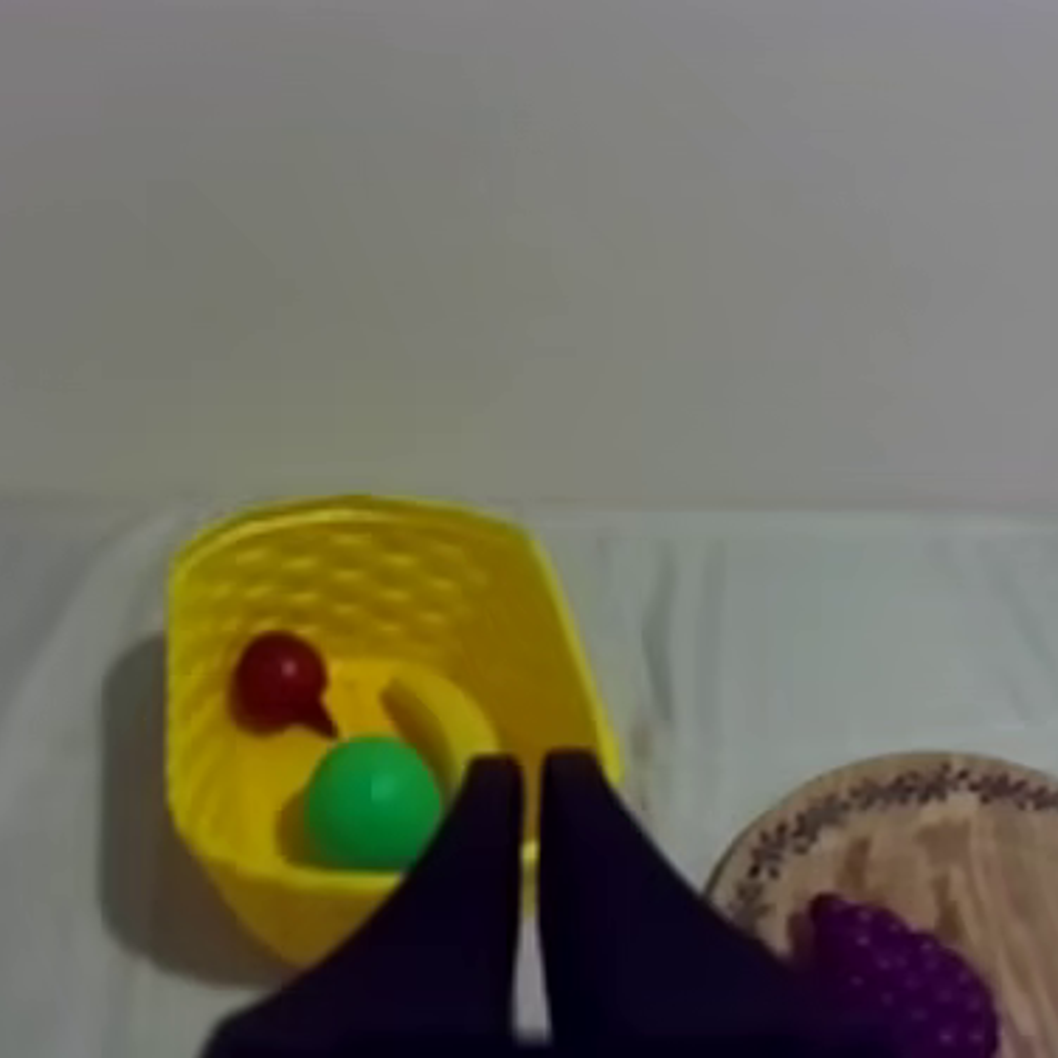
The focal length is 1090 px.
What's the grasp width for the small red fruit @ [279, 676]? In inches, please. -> 1.9in.
